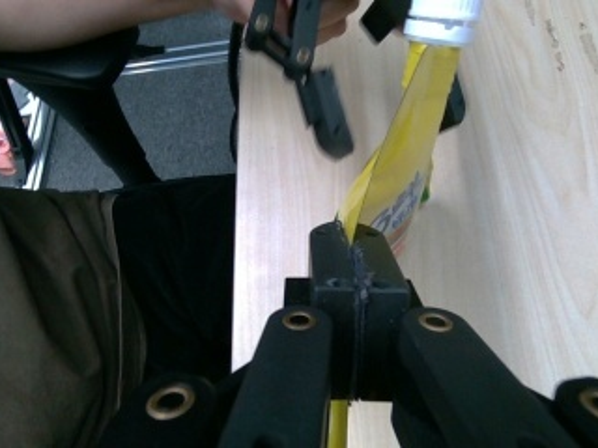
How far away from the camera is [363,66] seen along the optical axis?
350mm

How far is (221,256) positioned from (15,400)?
20.0cm

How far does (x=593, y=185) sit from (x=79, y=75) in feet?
1.364

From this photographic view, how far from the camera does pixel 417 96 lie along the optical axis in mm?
131

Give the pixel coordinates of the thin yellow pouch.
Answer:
(393, 178)

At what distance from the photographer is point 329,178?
1.050 feet

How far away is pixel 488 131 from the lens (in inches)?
12.22

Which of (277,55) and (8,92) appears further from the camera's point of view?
(8,92)

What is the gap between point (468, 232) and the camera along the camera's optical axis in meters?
0.288

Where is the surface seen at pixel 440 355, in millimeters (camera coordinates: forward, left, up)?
(62, -22, -20)

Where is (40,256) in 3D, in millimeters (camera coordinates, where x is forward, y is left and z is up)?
(369, 235, -30)

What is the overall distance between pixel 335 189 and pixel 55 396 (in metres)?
0.273

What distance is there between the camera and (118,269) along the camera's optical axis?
40.2cm

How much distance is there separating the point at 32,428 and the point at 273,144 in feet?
0.936

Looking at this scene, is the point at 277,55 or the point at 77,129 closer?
the point at 277,55

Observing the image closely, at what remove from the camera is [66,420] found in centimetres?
32.2

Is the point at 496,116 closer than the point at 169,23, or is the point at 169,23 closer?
the point at 496,116

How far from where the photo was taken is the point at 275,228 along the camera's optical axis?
0.314 metres
